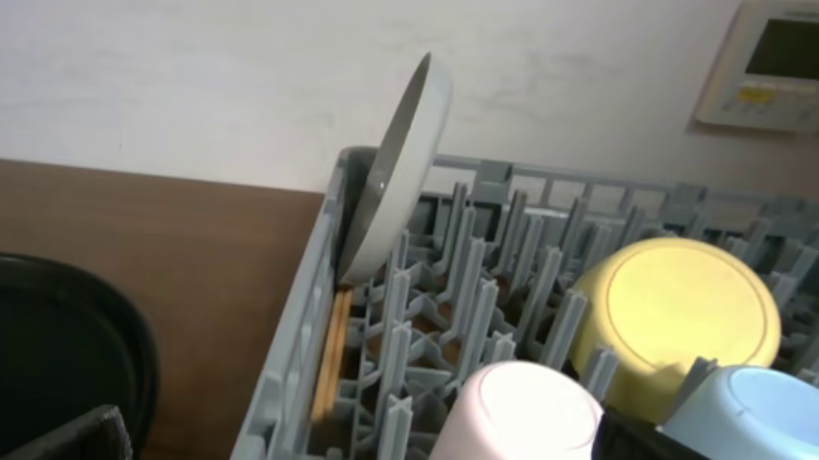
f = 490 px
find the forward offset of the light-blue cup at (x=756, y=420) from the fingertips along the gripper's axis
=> 7.4 centimeters
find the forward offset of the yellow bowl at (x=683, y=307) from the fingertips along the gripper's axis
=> 17.3 centimeters
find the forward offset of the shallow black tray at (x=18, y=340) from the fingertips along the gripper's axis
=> 21.3 centimeters
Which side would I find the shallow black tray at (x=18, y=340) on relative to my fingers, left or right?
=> Left
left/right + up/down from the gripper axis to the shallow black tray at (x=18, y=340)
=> 24.4 centimeters to the left / 12.7 centimeters down
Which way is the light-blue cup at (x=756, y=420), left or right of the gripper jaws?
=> Right
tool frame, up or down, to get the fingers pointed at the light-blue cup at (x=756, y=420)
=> Down
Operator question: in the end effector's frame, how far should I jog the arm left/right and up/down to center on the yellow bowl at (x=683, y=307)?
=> 18.9 centimeters to the right / 7.4 centimeters down
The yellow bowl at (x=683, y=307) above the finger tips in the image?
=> Yes
